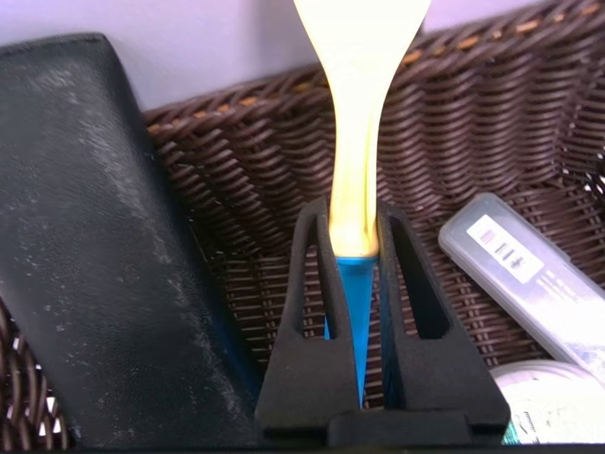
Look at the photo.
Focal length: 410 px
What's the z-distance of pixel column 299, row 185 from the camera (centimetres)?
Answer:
19.2 centimetres.
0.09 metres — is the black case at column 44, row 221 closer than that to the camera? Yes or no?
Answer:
No.
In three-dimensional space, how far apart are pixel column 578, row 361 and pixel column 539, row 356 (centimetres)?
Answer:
1.9 centimetres.
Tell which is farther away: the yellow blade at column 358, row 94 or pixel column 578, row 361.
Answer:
Pixel column 578, row 361.
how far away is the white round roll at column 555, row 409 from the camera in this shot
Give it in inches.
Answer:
5.5 inches.
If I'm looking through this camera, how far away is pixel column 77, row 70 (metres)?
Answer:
0.130 metres.
